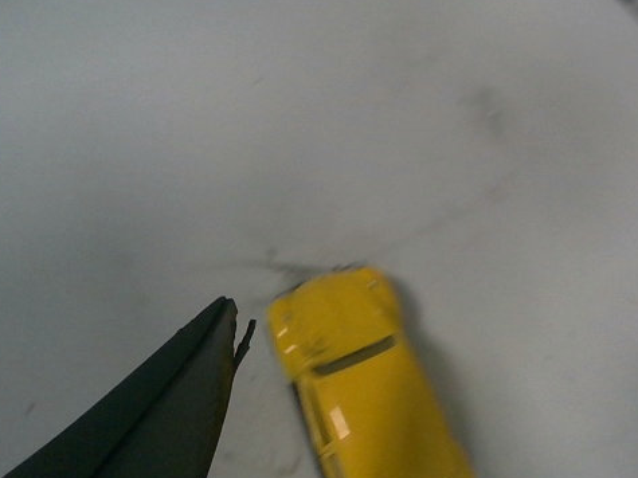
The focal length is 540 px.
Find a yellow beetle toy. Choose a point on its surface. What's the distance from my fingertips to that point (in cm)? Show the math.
Where the fingertips would meet: pixel (430, 301), depth ≈ 10.0 cm
Yellow beetle toy: pixel (360, 390), depth ≈ 16.5 cm
Ahead = object depth − fingertip depth = 16.5 − 10.0 = 6.5 cm
Right of the fingertips ≈ -1.7 cm
Down from the fingertips ≈ 4.2 cm
Straight-line distance = √(ahead² + right² + down²) = √(6.5² + (-1.7)² + 4.2²) = 7.9 cm
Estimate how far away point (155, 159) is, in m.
0.246
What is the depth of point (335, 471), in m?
0.158
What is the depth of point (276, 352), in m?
0.205
